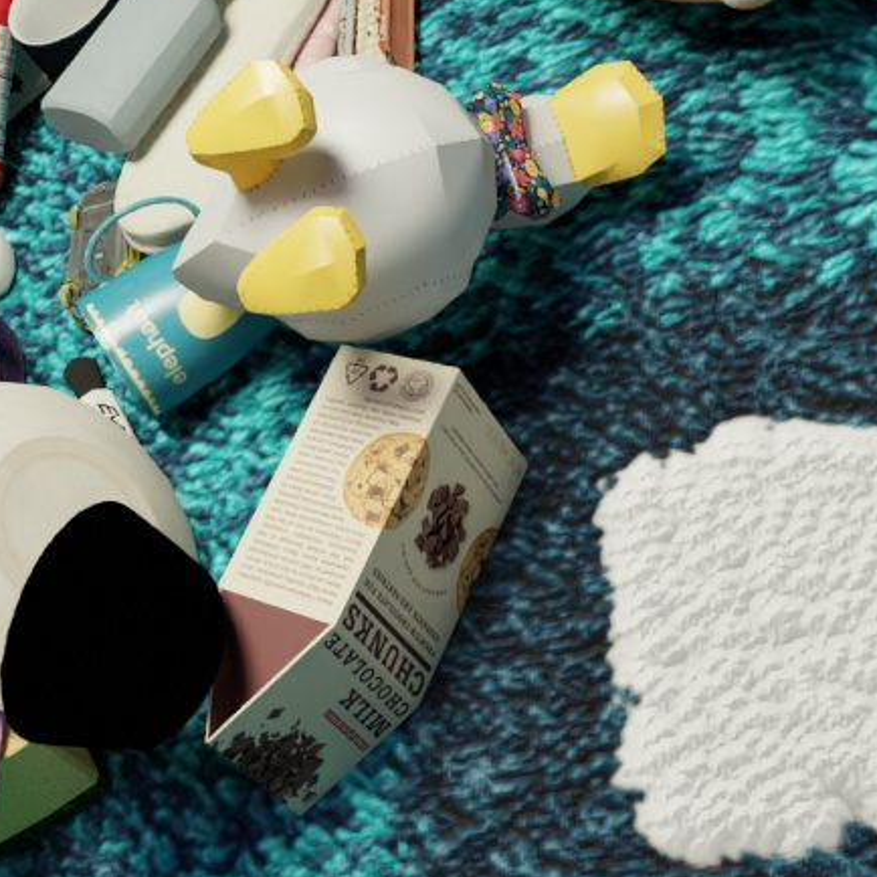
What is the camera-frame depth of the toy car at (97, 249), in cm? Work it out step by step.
Edge pixels: (111, 181), (79, 326)
True span parallel to the image plane ~ 9.4 cm
Span in pixels = sqrt((111 - 79)**2 + (326 - 181)**2) = 148 px
Focal length ~ 1850 px
Distance from the camera = focal length * true span / span in pixels = 1850 * 9.4 / 148 = 117.5 cm
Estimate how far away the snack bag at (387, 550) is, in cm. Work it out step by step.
Edge pixels: (458, 369), (254, 781)
True span parallel to the image plane ~ 22.2 cm
Span in pixels = sqrt((458 - 254)**2 + (781 - 369)**2) = 460 px
Distance from the camera = focal length * true span / span in pixels = 1850 * 22.2 / 460 = 89.3 cm
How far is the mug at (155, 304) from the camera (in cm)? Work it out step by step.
Edge pixels: (79, 204), (204, 387)
True span parallel to the image plane ~ 12.7 cm
Span in pixels = sqrt((204 - 79)**2 + (387 - 204)**2) = 222 px
Distance from the camera = focal length * true span / span in pixels = 1850 * 12.7 / 222 = 105.8 cm
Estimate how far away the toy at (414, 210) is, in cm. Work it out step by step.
Edge pixels: (184, 136), (665, 149)
True span parallel to the image plane ~ 24.5 cm
Span in pixels = sqrt((665 - 184)**2 + (149 - 136)**2) = 481 px
Distance from the camera = focal length * true span / span in pixels = 1850 * 24.5 / 481 = 94.2 cm
